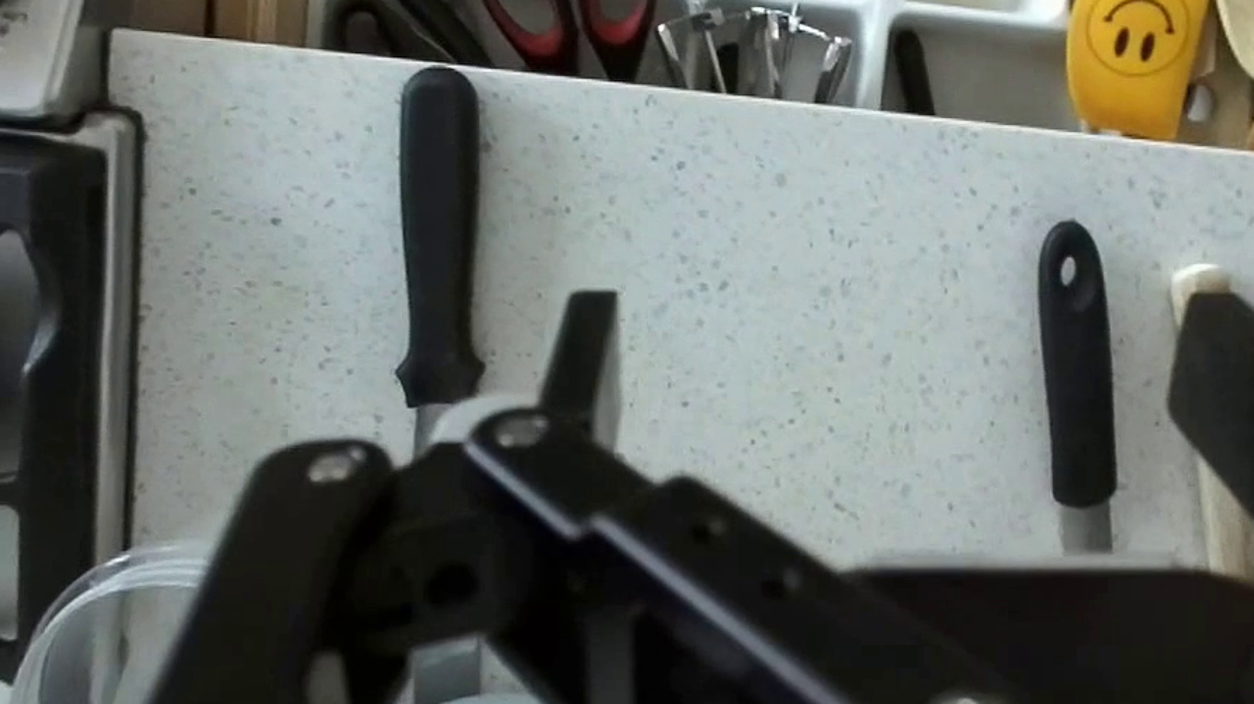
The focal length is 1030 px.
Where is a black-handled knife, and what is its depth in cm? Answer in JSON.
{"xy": [440, 107], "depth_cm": 39.1}
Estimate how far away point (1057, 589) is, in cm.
9.5
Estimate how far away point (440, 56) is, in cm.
50.1
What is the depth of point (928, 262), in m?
0.431
